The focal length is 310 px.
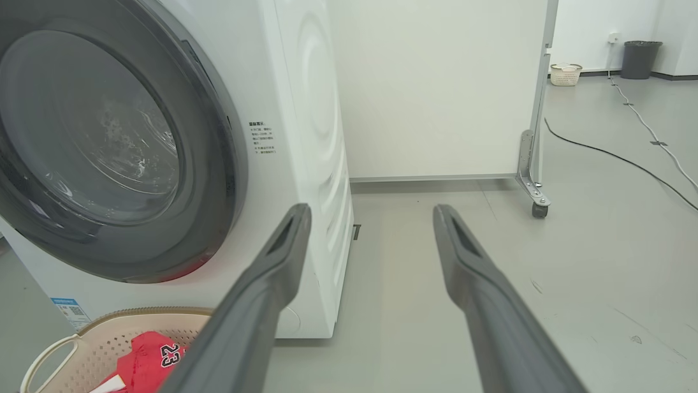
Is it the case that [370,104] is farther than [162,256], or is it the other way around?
[370,104]

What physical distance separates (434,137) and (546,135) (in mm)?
928

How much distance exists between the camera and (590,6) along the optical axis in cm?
244.7

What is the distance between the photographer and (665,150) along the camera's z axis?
4.223ft

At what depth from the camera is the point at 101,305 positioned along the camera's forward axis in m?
0.63

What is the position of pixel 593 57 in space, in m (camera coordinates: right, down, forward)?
(2.107, -1.199, 2.607)

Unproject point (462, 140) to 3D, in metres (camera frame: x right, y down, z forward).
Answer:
(0.373, -0.188, 1.027)

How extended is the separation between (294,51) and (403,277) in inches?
22.90

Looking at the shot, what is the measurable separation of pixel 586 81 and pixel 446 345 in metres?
2.99

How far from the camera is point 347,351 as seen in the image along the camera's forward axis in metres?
0.62

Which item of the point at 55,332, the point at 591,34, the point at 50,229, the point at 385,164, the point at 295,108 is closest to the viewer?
the point at 295,108

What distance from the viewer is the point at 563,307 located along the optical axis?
0.66 meters

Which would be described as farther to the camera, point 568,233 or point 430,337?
point 568,233

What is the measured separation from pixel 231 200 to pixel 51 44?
1.002 ft

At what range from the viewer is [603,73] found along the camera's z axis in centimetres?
264.6

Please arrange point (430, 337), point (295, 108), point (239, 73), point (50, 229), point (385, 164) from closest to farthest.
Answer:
point (239, 73)
point (295, 108)
point (50, 229)
point (430, 337)
point (385, 164)

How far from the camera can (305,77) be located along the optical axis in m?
0.51

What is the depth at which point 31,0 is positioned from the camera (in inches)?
13.96

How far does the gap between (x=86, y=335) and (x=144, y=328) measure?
0.300 feet

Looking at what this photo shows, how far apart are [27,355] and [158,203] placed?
59.9 cm

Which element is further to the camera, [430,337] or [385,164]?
[385,164]

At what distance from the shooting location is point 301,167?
0.46 m

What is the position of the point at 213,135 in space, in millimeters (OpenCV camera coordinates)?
(-163, -73, 381)
